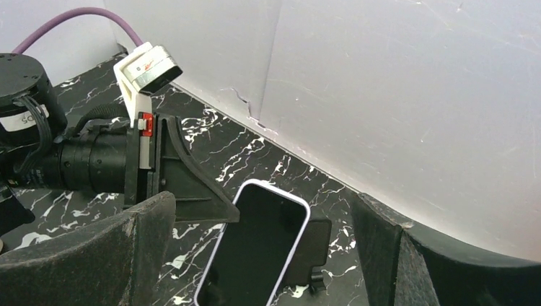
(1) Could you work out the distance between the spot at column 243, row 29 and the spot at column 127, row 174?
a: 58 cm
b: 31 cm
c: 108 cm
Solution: b: 31 cm
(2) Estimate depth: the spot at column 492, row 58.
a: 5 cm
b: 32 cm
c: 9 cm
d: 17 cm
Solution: b: 32 cm
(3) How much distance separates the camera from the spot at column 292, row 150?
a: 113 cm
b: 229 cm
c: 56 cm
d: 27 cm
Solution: c: 56 cm
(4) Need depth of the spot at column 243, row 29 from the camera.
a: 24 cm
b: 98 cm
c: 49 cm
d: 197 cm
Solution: c: 49 cm
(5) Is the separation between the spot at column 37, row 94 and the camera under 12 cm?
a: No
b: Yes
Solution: a: No
